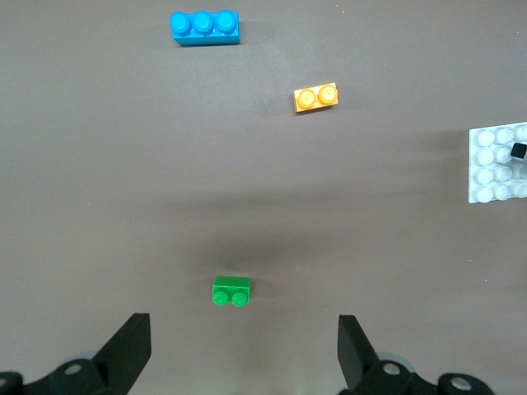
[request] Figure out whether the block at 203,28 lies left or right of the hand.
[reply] left
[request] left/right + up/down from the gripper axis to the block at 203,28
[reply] left by 3.0 inches; up by 10.9 inches
